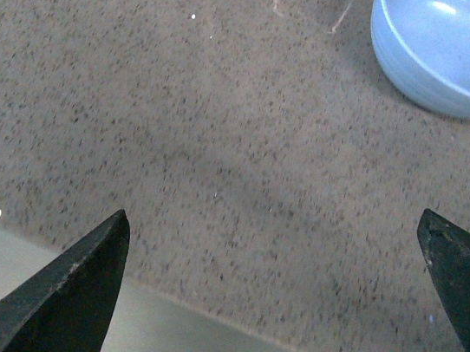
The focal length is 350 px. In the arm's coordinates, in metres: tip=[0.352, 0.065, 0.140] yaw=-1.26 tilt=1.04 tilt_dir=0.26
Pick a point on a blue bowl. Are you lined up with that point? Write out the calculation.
Blue bowl: pixel (450, 22)
Spot straight below the gripper: (232, 279)
Gap right in the image ~ 0.168 m
Gap up in the image ~ 0.193 m
Image right, in the arm's axes = (cos(yaw), sin(yaw)) = (cos(-1.26), sin(-1.26)) = (0.306, -0.952)
Image up, in the arm's axes = (-sin(yaw), cos(yaw)) = (0.952, 0.306)
Move = gap right * image right + gap up * image up = 0.168 * (0.306, -0.952) + 0.193 * (0.952, 0.306) = (0.235, -0.101) m
New position = tip + move = (0.352, 0.065) + (0.235, -0.101) = (0.587, -0.036) m
Distance to move = sqrt(0.235**2 + (-0.101)**2) = 0.256 m
Lined up (within 0.02 m)? 0.256 >= 0.02, so no
